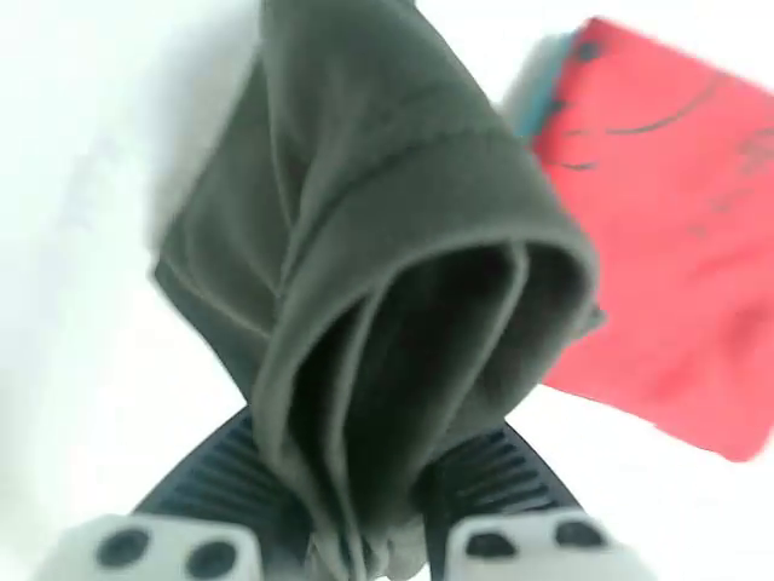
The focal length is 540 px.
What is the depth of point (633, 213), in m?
0.22
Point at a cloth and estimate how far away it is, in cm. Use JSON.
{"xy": [654, 145], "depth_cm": 21.3}
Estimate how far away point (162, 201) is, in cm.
23.2
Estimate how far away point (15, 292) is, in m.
0.23
